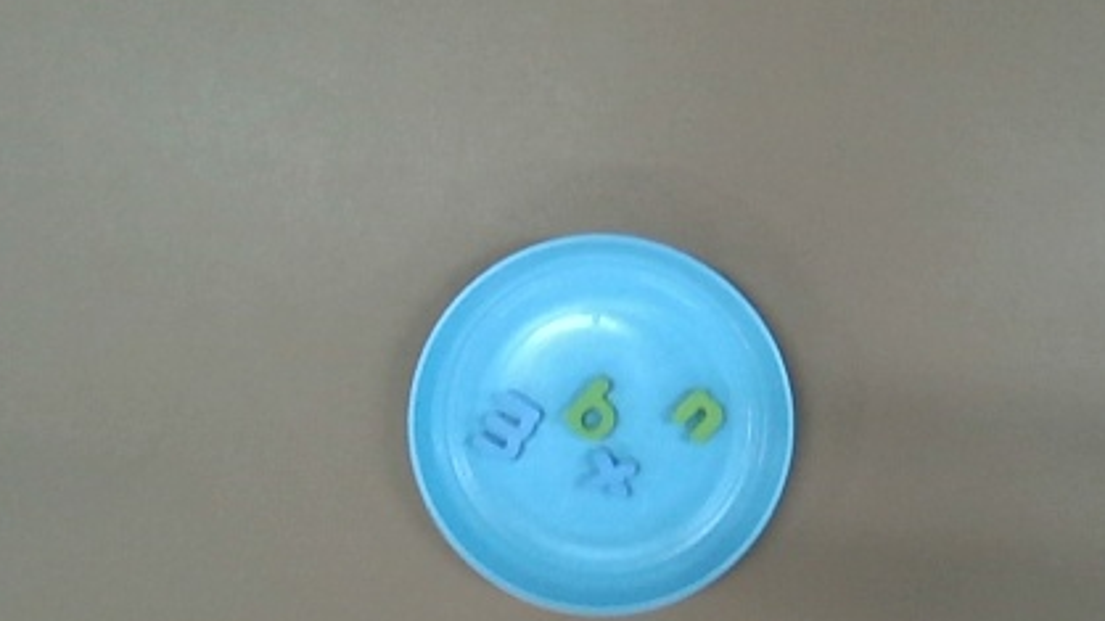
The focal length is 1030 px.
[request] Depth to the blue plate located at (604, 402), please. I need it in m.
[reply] Roughly 0.544 metres from the viewpoint.
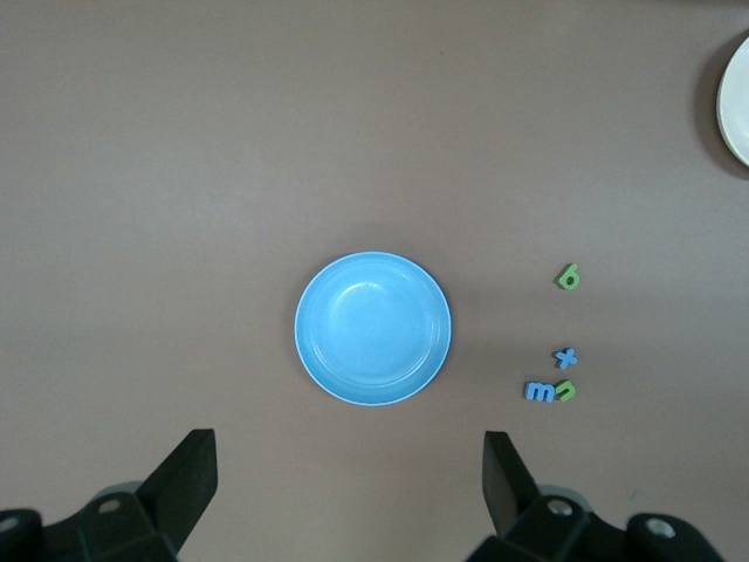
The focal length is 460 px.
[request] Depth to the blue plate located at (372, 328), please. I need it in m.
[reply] Roughly 0.597 metres from the viewpoint.
